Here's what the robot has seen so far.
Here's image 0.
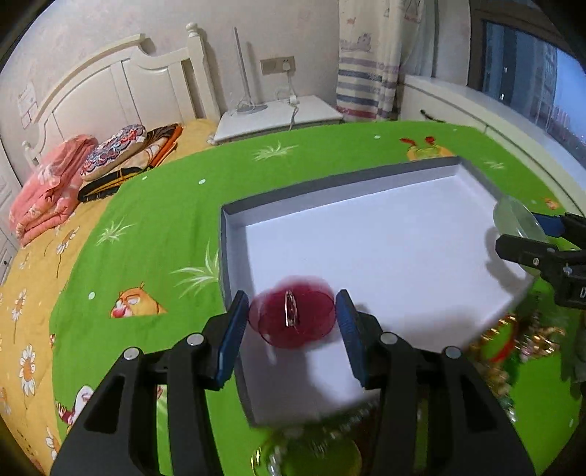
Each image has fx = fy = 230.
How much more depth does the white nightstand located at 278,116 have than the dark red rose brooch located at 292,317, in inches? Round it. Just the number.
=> 28
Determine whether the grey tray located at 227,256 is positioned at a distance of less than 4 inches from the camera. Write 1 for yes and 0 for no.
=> 0
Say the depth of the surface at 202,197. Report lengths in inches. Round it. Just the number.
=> 10
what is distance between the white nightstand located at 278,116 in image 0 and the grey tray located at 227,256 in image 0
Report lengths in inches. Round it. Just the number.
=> 34
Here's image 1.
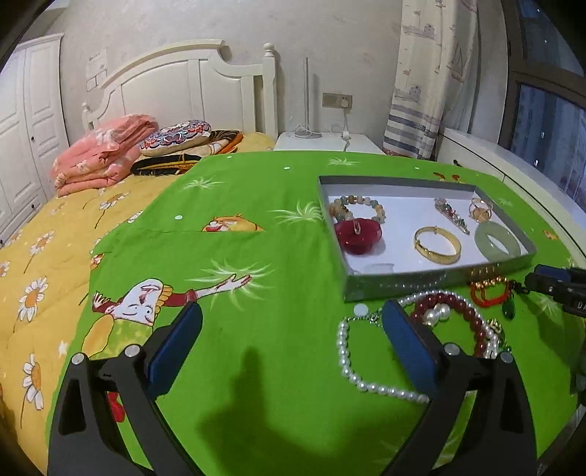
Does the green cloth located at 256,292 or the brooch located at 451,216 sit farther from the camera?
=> brooch
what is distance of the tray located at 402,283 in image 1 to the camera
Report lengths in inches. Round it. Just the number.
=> 6
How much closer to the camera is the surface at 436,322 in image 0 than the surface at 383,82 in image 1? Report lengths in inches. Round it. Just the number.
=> 35
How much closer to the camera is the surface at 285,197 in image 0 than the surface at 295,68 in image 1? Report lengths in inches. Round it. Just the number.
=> 32
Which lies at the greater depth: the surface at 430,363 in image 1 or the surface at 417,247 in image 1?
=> surface at 417,247 in image 1
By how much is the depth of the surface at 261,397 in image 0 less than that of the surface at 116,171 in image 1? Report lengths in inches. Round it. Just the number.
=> 29
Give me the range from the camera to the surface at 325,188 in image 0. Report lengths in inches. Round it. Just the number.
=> 8
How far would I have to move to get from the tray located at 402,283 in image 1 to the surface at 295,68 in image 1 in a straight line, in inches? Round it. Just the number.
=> 52
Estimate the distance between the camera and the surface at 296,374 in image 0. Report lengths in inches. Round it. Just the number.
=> 5
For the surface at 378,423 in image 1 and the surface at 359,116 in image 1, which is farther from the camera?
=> surface at 359,116 in image 1
